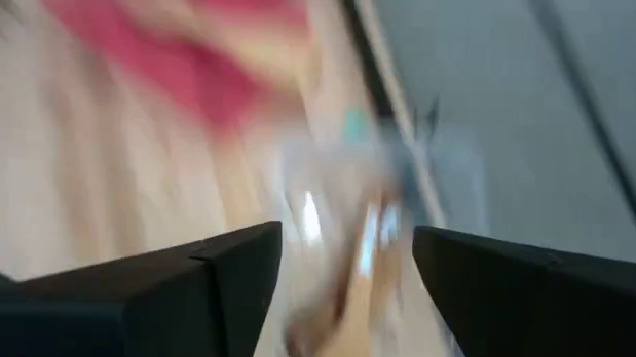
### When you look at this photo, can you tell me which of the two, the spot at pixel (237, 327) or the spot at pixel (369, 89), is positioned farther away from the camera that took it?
The spot at pixel (369, 89).

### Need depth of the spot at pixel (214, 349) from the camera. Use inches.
Approximately 2.4 in.

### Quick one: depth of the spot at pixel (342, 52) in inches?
Approximately 18.2 in.

